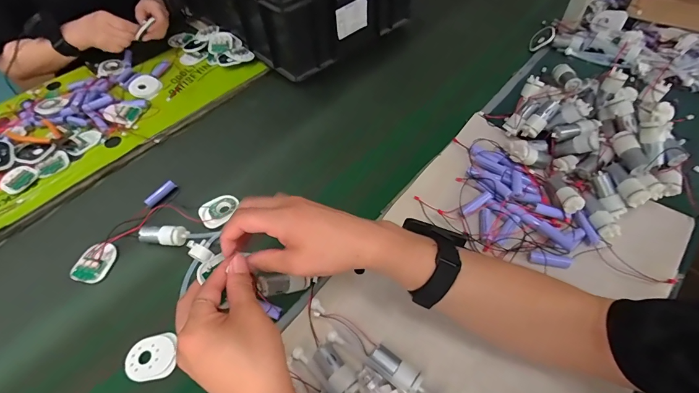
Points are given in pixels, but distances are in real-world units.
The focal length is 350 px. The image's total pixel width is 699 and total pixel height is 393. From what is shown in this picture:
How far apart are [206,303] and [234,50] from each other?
627 mm

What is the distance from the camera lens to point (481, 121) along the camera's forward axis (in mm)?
603

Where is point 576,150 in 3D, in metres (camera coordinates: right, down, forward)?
(0.340, -0.069, 0.529)

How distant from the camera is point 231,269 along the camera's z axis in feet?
1.072

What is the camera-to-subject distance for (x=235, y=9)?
2.420ft

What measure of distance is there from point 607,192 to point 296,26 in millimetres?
553

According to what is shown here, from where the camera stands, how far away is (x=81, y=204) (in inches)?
22.55

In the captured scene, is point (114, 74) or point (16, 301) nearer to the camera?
point (16, 301)

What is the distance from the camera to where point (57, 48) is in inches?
30.20

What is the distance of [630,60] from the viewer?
2.183 feet

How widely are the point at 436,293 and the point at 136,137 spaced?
0.581 metres

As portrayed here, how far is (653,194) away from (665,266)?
0.094m

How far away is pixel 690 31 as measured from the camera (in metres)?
0.654

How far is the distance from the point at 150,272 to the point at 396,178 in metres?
0.405

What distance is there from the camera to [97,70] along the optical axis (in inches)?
30.70

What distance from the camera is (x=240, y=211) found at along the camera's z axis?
0.326 m

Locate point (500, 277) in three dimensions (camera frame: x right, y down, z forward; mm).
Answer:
(148, 79, 347)

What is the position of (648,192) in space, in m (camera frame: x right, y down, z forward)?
(0.384, -0.005, 0.454)

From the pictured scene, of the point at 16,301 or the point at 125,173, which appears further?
the point at 125,173

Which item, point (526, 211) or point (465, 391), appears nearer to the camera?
point (465, 391)

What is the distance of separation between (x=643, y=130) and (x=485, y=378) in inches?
15.29

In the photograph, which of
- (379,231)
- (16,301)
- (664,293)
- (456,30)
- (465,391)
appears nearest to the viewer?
(379,231)

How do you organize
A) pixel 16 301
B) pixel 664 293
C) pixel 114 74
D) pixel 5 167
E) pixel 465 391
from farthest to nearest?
pixel 114 74 > pixel 5 167 > pixel 16 301 > pixel 664 293 > pixel 465 391
